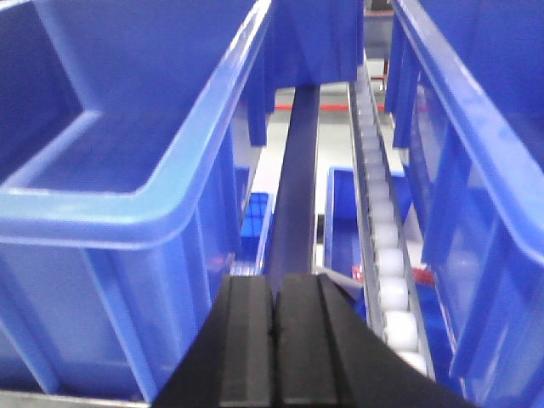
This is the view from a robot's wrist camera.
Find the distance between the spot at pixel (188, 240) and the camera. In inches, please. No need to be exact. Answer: The distance from the camera to the spot at pixel (188, 240) is 9 inches.
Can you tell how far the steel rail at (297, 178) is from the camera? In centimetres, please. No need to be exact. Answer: The camera is separated from the steel rail at (297, 178) by 46 centimetres.
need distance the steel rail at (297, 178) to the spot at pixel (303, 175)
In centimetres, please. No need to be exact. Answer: The actual distance between the steel rail at (297, 178) and the spot at pixel (303, 175) is close to 1 centimetre.
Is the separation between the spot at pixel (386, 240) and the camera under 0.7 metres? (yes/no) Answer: Yes
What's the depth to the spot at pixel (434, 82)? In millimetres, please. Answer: The distance between the lens and the spot at pixel (434, 82) is 297 millimetres.
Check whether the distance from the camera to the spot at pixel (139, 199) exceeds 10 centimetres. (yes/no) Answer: Yes
